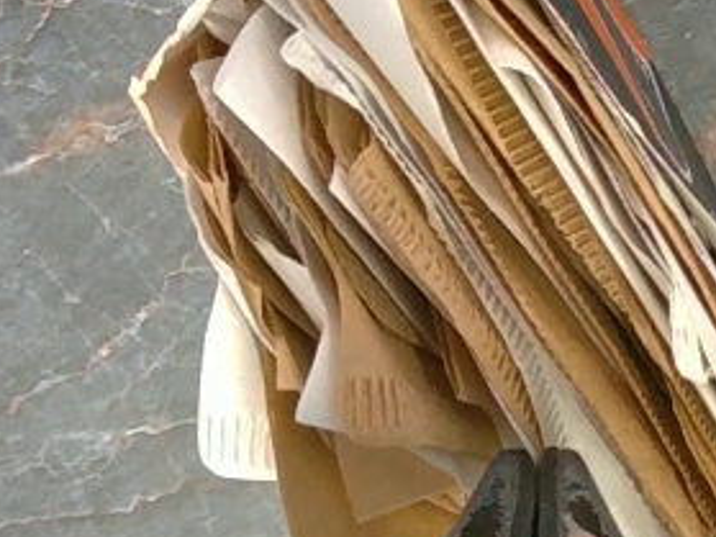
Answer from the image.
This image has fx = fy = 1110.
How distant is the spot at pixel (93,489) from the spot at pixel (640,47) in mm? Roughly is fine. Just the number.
199

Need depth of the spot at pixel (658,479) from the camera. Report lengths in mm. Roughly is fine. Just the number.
142

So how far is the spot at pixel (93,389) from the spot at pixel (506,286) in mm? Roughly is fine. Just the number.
213

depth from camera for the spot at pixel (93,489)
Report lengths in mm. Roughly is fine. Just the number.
336

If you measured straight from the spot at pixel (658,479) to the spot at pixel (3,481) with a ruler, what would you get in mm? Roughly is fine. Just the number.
245

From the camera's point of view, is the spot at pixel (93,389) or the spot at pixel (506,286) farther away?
spot at pixel (93,389)

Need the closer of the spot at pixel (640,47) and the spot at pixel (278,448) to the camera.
spot at pixel (278,448)

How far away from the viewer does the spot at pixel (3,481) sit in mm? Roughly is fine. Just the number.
340

